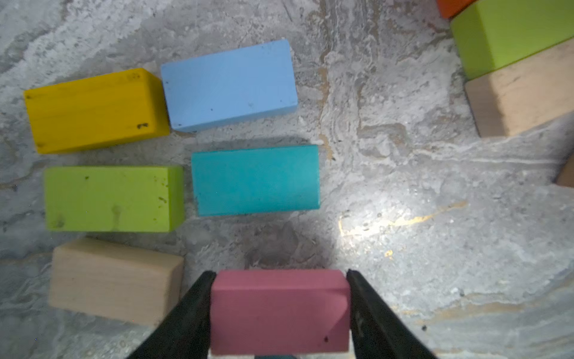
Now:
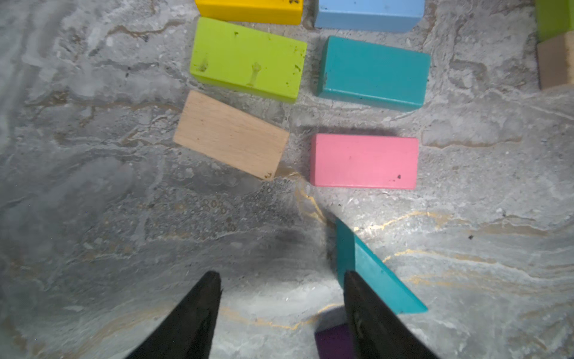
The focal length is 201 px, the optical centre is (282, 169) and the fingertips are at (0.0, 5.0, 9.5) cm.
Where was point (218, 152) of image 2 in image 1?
[98, 308]
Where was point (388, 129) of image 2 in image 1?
[298, 226]
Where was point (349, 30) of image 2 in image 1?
[228, 125]
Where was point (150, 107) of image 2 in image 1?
[36, 258]
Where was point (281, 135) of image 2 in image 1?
[161, 276]
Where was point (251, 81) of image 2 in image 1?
[114, 225]
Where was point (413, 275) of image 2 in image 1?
out of view
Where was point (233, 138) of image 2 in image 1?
[110, 290]
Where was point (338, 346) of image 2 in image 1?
out of view
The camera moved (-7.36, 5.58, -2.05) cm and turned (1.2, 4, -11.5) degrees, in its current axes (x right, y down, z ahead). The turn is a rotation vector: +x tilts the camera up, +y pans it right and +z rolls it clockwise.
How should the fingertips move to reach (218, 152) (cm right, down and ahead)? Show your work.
Same point in image 1: (98, 308)
Lens distortion: small
Corrected for the turn = (98, 308) rotated by (-1.2, -4, 11.5) degrees = (40, 280)
Parallax in x = 40 - 218 = -178 px
Pixels from centre = 40 - 282 = -242 px
Depth = (focal length * move right - pixels from centre * move ahead) / parallax = (201 * (-7.36) - (-242) * (-2.05)) / (-178) = (-1479.36 - 496.1) / (-178) = -1975.46 / (-178) = 11.1 cm
Right of the camera = (x - centre x) * depth / focal length = (218 - 282) * 11.1 / 201 = -3.5 cm
Down from the camera = (y - centre y) * depth / focal length = (152 - 169) * 11.1 / 201 = -0.9 cm
Offset = (right, down, depth) - fingertips = (-3.5, -0.9, 11.1) - (0.0, 5.0, 9.5) = (-3.5, -5.9, 1.6) cm
Would the fingertips close on that exact spot? no
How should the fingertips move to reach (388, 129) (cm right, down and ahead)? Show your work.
Same point in image 1: (298, 226)
Lens distortion: small
Corrected for the turn = (298, 226) rotated by (-1.2, -4, 11.5) degrees = (272, 231)
Parallax in x = 272 - 388 = -116 px
Pixels from centre = 272 - 282 = -10 px
Depth = (focal length * move right - pixels from centre * move ahead) / parallax = (201 * (-7.36) - (-10) * (-2.05)) / (-116) = (-1479.36 - 20.5) / (-116) = -1499.86 / (-116) = 12.9 cm
Right of the camera ≈ 6.8 cm
Down from the camera ≈ -2.4 cm
Offset = (right, down, depth) - fingertips = (6.8, -2.4, 12.9) - (0.0, 5.0, 9.5) = (6.8, -7.4, 3.4) cm
Would the fingertips close on that exact spot? no
